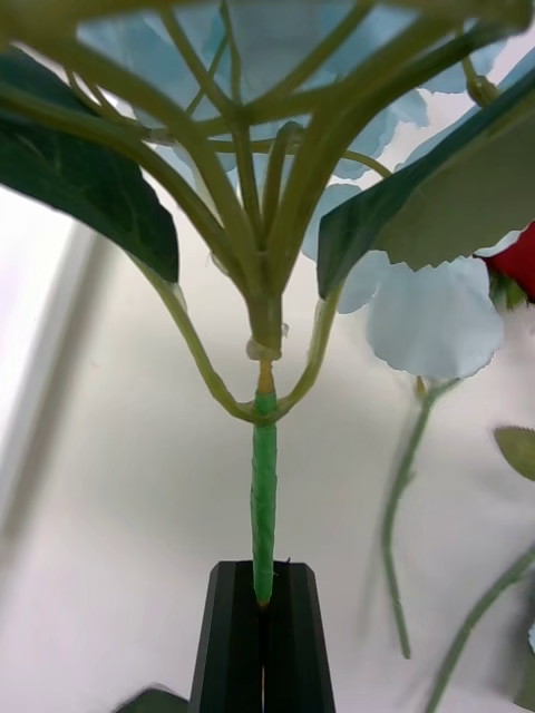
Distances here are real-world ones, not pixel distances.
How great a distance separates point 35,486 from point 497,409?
30.6cm

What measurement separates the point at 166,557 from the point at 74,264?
0.643ft

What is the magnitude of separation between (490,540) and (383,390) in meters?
0.13

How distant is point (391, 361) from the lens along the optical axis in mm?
283

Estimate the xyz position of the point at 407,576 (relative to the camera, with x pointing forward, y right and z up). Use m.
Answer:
(0.290, 0.095, -0.147)

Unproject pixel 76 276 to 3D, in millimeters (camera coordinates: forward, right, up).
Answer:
(272, -118, 50)

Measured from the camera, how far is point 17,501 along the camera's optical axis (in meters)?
0.28

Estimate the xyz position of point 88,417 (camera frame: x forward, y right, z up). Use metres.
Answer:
(0.277, -0.112, -0.039)

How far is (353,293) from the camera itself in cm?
27.8

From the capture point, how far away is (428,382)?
287mm

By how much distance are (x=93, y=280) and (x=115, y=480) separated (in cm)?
12.9

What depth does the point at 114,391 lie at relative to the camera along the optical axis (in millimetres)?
277

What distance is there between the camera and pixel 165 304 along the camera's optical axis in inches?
10.83

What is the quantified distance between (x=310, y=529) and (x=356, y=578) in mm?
46

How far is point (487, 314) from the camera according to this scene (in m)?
0.26

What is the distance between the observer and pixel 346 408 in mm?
285

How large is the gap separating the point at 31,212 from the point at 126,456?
16.1 centimetres

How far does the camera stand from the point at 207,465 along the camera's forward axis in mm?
281
